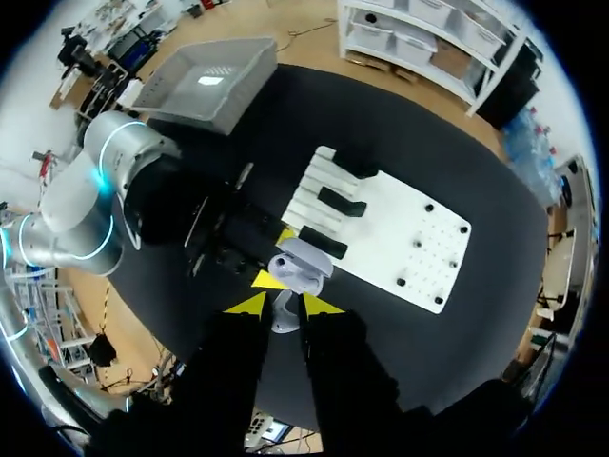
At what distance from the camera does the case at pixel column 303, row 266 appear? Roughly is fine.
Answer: 0.16 m
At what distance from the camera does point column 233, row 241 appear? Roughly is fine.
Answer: 0.20 m
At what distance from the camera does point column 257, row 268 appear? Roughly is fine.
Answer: 0.18 m
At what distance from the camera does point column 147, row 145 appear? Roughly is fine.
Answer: 0.16 m
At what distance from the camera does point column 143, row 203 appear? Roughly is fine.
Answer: 0.12 m
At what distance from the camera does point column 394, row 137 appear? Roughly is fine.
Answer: 0.29 m
